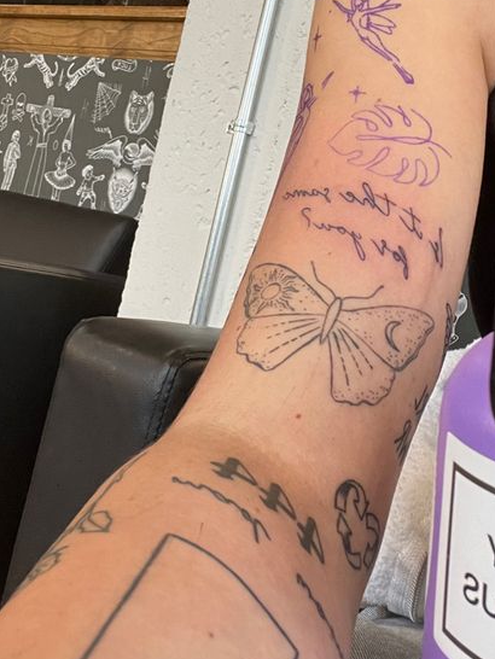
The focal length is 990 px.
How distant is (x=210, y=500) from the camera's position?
401 mm

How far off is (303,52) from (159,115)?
1.57 metres

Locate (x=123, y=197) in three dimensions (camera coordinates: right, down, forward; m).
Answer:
(-0.39, -0.42, 3.11)

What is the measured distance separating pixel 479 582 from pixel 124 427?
546 mm

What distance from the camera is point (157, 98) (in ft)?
9.82

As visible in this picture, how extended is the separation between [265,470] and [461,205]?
0.78ft

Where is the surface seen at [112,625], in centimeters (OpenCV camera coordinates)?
(-4, 10, 33)

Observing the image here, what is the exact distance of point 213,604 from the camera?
1.15 ft

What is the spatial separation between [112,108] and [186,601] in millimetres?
2965

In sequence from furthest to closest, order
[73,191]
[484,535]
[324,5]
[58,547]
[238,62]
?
[73,191] > [238,62] > [324,5] > [58,547] > [484,535]

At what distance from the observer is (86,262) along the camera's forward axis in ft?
7.91

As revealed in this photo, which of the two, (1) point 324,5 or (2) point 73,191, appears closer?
(1) point 324,5

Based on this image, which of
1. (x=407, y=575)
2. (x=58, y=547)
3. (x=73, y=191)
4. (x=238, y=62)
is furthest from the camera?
(x=73, y=191)

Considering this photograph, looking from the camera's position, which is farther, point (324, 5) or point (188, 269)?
point (188, 269)

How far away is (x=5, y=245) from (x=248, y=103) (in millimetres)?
1346

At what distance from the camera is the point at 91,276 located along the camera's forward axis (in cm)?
176

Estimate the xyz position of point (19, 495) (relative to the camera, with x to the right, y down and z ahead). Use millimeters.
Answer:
(-388, 282, 1704)

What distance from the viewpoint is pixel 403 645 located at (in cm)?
59

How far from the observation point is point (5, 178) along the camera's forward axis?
363 centimetres

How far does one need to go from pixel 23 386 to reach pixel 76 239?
91 centimetres

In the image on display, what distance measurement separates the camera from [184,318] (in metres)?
1.60

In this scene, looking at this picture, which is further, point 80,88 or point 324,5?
point 80,88

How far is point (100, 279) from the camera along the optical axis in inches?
70.1
